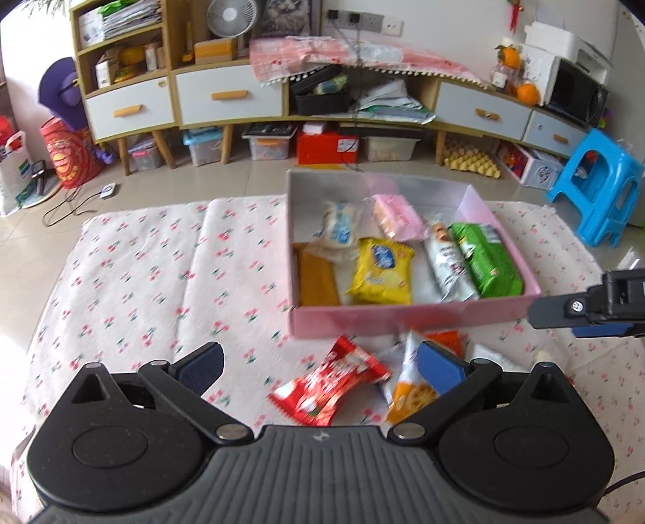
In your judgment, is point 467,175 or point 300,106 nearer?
point 300,106

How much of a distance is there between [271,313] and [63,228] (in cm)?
107.5

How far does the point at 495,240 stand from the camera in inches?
11.28

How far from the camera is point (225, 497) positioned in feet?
0.129

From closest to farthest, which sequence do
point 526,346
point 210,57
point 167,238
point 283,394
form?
point 283,394
point 526,346
point 167,238
point 210,57

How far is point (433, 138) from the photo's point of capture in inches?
44.87

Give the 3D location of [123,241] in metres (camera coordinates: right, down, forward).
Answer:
(-0.242, -0.040, 0.312)

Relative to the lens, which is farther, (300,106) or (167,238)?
(300,106)

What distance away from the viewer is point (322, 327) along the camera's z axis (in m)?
0.231

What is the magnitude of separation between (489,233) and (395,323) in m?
0.162

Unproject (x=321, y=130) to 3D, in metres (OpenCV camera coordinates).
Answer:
(0.005, -0.509, 0.984)

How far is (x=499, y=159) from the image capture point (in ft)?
4.184

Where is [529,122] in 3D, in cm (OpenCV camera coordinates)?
(88.9, -64.4, 92.6)

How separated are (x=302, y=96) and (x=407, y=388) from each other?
94.5 cm

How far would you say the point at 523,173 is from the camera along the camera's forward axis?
1120 millimetres

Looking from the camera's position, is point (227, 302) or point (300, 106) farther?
point (300, 106)

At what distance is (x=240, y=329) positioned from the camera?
0.249 m

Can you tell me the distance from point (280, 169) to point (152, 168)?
53.6 centimetres

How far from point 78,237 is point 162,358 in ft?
2.995

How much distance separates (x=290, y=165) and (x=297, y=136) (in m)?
0.115

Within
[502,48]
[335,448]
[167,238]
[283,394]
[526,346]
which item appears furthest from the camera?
[502,48]

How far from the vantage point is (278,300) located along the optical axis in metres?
0.271

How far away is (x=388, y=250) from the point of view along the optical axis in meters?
0.288
